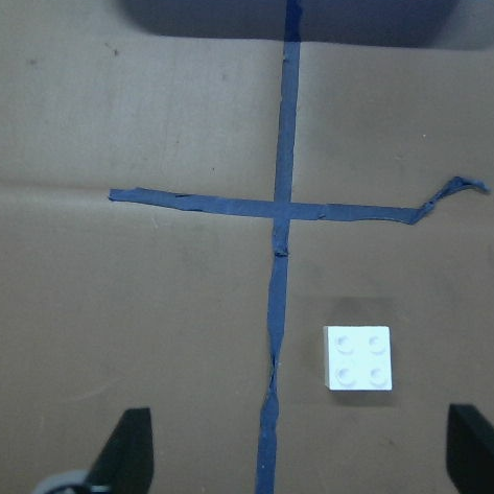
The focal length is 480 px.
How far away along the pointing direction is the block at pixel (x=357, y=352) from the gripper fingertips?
0.091 m.
